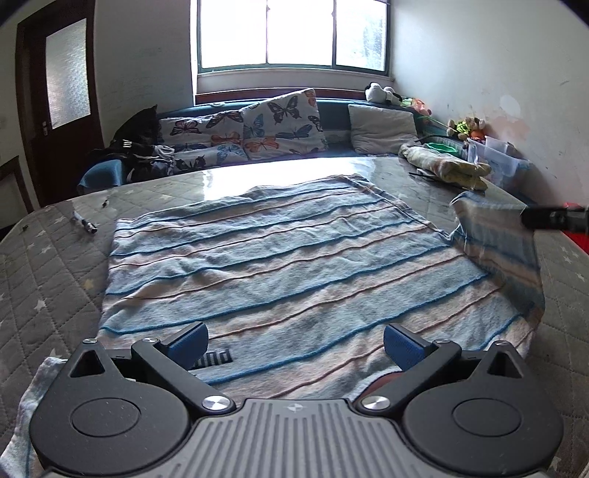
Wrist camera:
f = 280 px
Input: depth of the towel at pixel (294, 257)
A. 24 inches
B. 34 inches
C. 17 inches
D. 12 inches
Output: D.
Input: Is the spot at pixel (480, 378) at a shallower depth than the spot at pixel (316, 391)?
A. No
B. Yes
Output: B.
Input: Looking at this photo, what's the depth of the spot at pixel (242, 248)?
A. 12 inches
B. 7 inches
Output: A.
